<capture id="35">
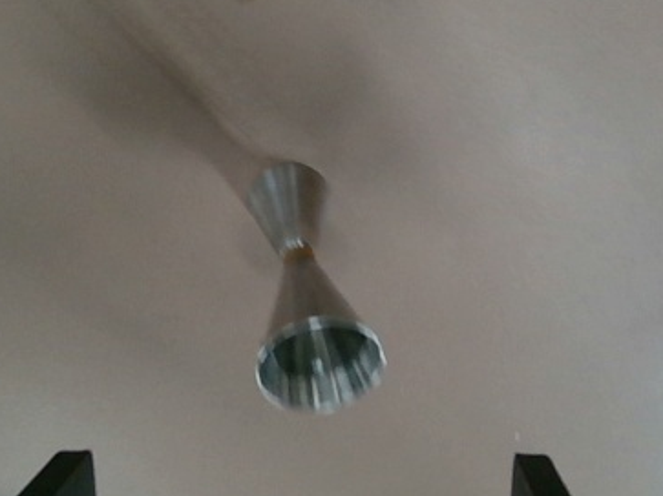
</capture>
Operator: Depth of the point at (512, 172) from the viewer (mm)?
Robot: 364 mm.
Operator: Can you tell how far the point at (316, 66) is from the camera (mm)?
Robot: 313 mm.
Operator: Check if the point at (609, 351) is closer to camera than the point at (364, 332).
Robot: No.
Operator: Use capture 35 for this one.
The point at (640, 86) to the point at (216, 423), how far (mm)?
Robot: 311 mm.
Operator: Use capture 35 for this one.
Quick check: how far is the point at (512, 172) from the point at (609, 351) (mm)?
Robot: 169 mm.
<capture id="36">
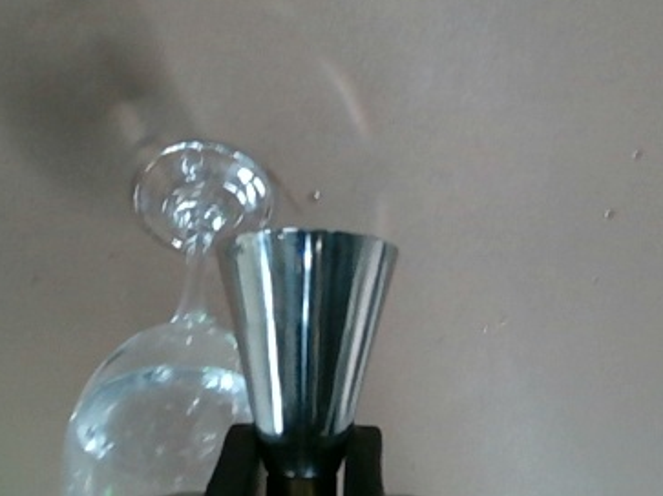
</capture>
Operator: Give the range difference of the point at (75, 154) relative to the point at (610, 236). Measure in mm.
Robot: -63 mm.
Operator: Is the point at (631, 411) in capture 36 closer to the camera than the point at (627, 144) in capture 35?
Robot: No.
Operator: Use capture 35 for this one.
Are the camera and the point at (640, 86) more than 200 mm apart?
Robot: Yes.
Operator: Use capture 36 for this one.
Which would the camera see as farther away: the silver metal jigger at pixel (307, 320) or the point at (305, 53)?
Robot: The point at (305, 53).
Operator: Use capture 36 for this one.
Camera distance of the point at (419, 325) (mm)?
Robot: 436 mm.
